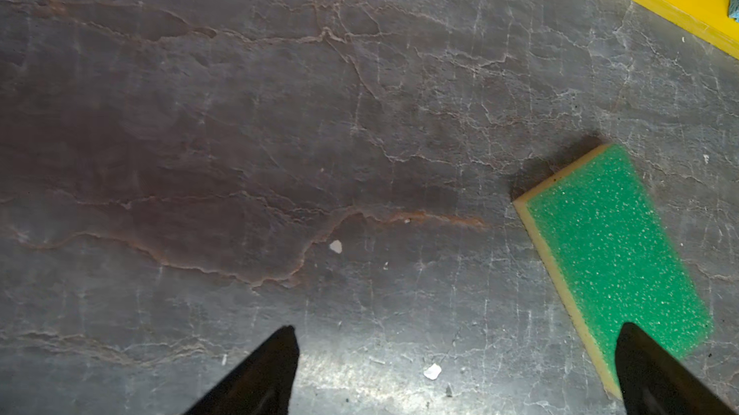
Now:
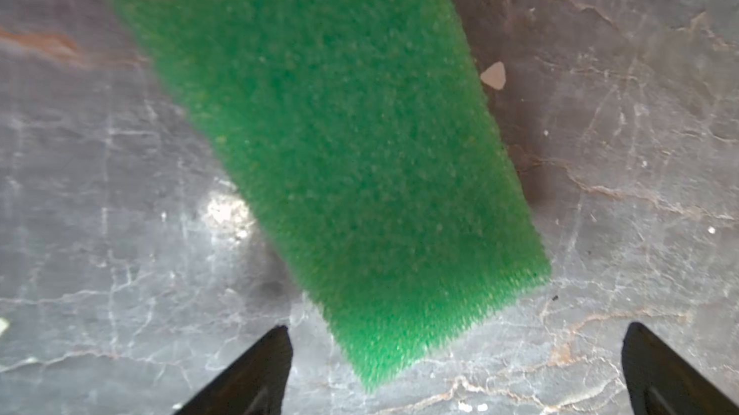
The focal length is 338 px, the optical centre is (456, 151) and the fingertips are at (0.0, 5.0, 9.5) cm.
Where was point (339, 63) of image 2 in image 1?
[605, 219]
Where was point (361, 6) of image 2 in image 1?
[611, 194]
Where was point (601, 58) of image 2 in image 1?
[700, 200]
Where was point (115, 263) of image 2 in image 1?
[487, 331]
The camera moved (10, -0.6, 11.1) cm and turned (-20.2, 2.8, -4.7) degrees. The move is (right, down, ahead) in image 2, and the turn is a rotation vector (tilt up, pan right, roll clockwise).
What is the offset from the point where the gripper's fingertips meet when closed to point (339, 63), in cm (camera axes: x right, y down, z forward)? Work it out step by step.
Same point in image 1: (605, 219)
Lens distortion: small
With the camera's turn undone = (605, 219) rotated by (20.2, -2.8, 4.7) degrees = (583, 109)
Disparity in x = 583 - 339 = 244 px
Pixels from centre = 583 - 456 = 127 px
Depth = (focal length × move right - pixels from centre × move ahead) / disparity = (338 × 10 - 127 × 11.1) / 244 = (3380 - 1409.7) / 244 = 1970.3 / 244 = 8.1 cm
Right of the camera = (x - centre x) × depth / focal length = (339 - 456) × 8.1 / 338 = -2.8 cm
Down from the camera = (y - centre y) × depth / focal length = (63 - 151) × 8.1 / 338 = -2.1 cm
Offset = (right, down, depth) - fingertips = (-2.8, -2.1, 8.1) - (0.0, 5.0, 9.5) = (-2.8, -7.1, -1.4) cm
Would the fingertips close on that exact spot? no
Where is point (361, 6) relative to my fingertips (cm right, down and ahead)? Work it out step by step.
Same point in image 1: (611, 194)
Lens distortion: small
With the camera's turn undone = (611, 194) rotated by (20.2, -2.8, 4.7) degrees = (594, 86)
Disparity in x = 594 - 361 = 233 px
Pixels from centre = 594 - 456 = 138 px
Depth = (focal length × move right - pixels from centre × move ahead) / disparity = (338 × 10 - 138 × 11.1) / 233 = (3380 - 1531.8) / 233 = 1848.2 / 233 = 7.9 cm
Right of the camera ≈ -2.2 cm
Down from the camera ≈ -3.2 cm
Offset = (right, down, depth) - fingertips = (-2.2, -3.2, 7.9) - (0.0, 5.0, 9.5) = (-2.2, -8.2, -1.6) cm
Would the fingertips close on that exact spot? no
